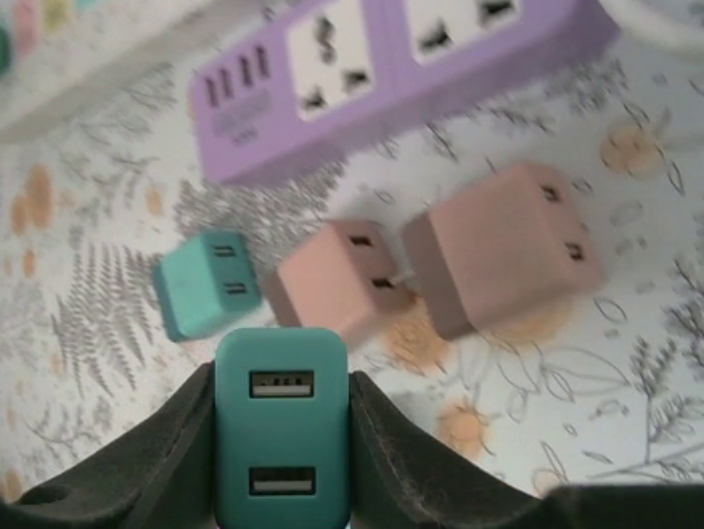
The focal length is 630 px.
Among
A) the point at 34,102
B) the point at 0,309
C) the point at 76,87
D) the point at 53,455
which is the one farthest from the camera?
the point at 0,309

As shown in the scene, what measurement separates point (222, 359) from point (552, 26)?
0.388ft

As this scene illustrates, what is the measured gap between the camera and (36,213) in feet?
1.461

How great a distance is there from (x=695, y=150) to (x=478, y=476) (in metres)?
0.133

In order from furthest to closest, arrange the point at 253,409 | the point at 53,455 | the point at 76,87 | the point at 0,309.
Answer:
the point at 0,309 → the point at 53,455 → the point at 76,87 → the point at 253,409

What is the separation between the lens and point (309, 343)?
4.78 inches

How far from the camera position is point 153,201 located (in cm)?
34.3

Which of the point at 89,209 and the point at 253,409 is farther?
the point at 89,209

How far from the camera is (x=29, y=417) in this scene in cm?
48.1

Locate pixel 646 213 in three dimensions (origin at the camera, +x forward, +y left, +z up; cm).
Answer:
(18.3, -8.1, 1.4)

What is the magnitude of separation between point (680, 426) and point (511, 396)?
0.049m

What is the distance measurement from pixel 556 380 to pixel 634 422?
0.024 meters

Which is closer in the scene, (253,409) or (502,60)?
(253,409)

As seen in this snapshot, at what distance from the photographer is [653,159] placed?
182mm

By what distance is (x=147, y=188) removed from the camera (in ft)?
1.139

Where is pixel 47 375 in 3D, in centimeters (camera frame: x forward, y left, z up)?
(45.1, 22.9, -8.3)

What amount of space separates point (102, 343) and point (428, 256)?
274mm

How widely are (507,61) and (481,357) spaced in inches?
3.72

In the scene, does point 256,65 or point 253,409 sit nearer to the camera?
point 253,409

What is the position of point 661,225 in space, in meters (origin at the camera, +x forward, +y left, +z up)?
(0.181, -0.084, 0.010)

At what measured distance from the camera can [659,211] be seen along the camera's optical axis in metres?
0.181

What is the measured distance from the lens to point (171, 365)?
0.340m

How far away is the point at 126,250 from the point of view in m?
0.366
